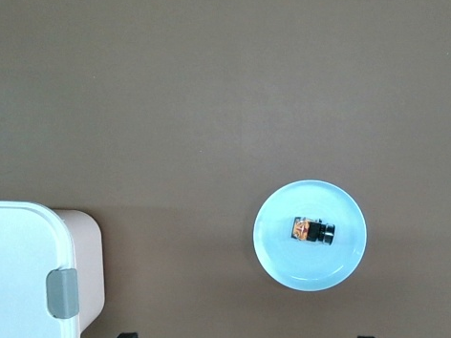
Operator: I'm curious how wide the blue plate is.
Robot: about 18.4 cm
